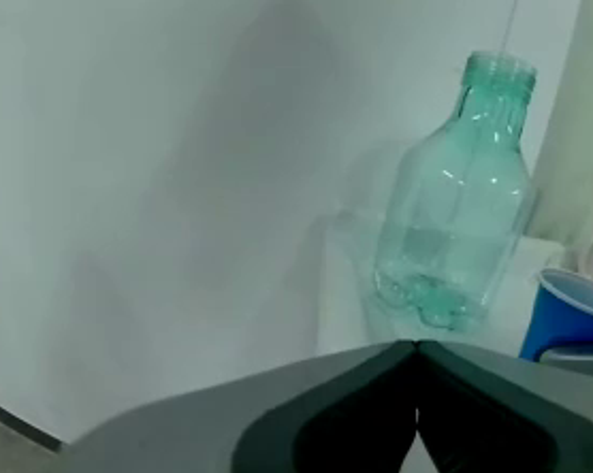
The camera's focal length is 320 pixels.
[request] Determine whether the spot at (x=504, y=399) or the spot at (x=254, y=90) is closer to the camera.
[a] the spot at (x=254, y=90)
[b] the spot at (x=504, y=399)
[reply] [b] the spot at (x=504, y=399)
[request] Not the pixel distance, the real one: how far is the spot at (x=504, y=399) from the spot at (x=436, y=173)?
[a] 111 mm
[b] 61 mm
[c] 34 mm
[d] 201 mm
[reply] [d] 201 mm
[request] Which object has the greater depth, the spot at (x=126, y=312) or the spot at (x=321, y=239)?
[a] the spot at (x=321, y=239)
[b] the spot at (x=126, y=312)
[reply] [b] the spot at (x=126, y=312)
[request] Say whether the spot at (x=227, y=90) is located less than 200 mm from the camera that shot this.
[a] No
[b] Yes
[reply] [a] No
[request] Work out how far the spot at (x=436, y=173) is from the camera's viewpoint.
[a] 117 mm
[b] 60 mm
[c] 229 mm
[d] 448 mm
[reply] [c] 229 mm
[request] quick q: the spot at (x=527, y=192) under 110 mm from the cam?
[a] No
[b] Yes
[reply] [a] No
